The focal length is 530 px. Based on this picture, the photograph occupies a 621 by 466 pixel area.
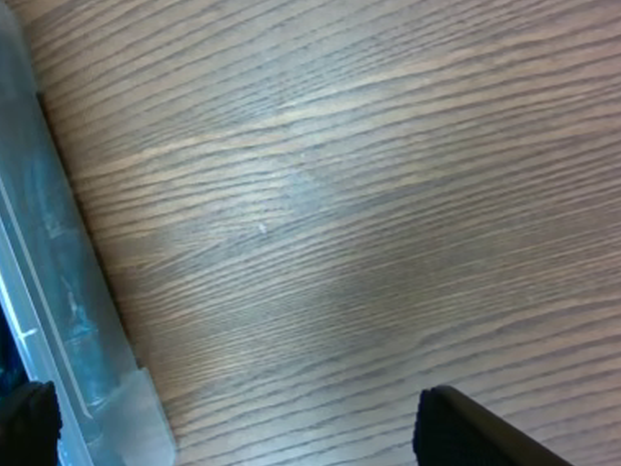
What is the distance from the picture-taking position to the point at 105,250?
354mm

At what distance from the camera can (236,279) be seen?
0.352 meters

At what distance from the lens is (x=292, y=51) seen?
13.20 inches

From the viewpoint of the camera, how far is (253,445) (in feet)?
1.194

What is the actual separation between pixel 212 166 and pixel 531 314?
0.219 metres

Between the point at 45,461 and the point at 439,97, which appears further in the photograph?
the point at 439,97

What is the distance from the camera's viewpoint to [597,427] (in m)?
0.353

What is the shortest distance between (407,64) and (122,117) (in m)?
0.187

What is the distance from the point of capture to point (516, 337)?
1.145 feet

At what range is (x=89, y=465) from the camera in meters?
0.227

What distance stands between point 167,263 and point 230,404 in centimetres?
10.5

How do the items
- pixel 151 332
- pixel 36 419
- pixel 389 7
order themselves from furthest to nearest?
pixel 151 332
pixel 389 7
pixel 36 419

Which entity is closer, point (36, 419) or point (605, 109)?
point (36, 419)

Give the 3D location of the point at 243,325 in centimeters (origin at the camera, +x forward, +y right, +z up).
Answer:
(35.5, -4.6, -6.2)

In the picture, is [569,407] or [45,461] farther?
[569,407]

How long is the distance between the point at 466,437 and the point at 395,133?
0.903 feet

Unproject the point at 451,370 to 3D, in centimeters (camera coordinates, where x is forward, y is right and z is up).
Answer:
(35.3, 8.7, -8.6)

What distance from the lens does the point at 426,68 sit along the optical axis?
33.4cm

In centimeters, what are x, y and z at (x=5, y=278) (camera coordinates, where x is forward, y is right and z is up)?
(22.1, -13.6, -2.0)

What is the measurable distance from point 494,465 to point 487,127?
0.291 metres

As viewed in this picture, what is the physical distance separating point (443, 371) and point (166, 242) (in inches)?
7.78

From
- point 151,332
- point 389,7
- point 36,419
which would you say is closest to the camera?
point 36,419

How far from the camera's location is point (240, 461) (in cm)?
36.6
